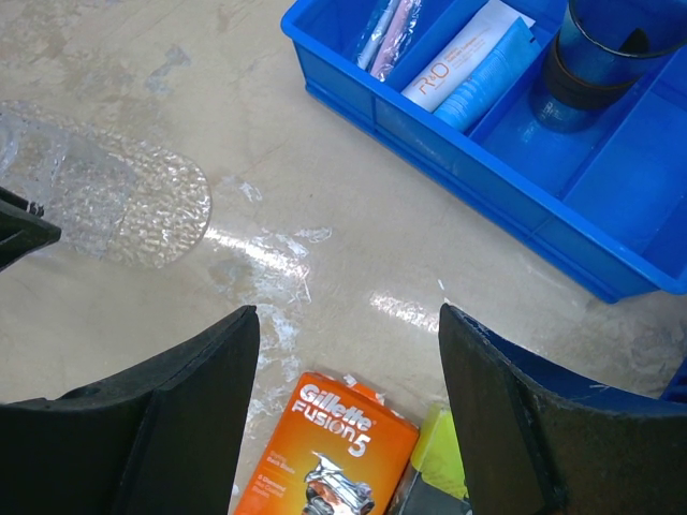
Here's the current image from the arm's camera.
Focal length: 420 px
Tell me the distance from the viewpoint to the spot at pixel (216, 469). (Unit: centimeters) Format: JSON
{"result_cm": 10.2}
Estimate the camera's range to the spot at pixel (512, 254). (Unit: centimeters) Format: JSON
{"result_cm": 35.7}
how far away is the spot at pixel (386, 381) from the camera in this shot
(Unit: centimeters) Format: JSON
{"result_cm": 34.3}
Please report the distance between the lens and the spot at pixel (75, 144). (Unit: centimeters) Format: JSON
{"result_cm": 41.7}
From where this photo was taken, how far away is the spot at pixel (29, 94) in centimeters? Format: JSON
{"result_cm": 43.7}
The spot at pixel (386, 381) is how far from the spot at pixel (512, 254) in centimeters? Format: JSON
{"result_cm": 15.0}
